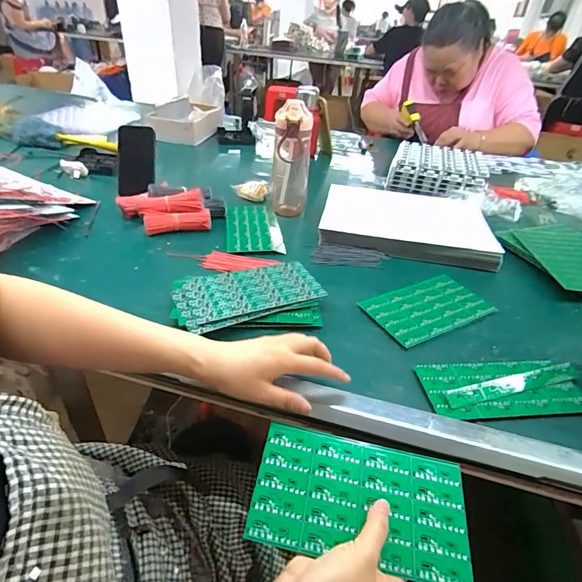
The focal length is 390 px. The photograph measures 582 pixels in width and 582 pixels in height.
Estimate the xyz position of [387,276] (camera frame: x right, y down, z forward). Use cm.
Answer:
(16.2, -2.5, 65.1)

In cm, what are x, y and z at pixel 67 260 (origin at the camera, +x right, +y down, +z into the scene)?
(-36.1, -4.9, 62.4)

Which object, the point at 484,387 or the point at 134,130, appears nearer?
the point at 484,387

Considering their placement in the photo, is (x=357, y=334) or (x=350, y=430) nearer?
(x=350, y=430)

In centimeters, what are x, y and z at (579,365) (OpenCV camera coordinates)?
(37.2, 9.6, 49.9)

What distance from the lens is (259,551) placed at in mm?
449

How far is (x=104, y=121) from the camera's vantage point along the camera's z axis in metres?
1.527

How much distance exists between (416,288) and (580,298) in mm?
268

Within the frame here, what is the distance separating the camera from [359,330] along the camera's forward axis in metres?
0.539

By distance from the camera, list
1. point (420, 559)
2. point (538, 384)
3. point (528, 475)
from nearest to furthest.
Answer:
1. point (420, 559)
2. point (528, 475)
3. point (538, 384)

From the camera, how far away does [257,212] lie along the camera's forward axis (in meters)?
0.809

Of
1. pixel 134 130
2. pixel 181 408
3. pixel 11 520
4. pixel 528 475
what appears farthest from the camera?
pixel 181 408

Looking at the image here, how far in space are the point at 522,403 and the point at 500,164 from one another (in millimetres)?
905

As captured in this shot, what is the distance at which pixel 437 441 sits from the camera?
39.2 centimetres

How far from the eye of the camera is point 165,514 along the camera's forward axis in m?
0.435

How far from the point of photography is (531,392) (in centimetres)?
45.4

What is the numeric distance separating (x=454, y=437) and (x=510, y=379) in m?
0.127

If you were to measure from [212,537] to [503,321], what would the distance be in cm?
48.3

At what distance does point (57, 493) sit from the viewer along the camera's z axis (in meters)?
0.211

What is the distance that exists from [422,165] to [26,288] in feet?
2.678

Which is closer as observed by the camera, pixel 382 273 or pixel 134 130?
pixel 382 273

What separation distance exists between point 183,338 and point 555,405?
425 millimetres

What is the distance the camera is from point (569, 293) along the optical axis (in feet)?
2.086
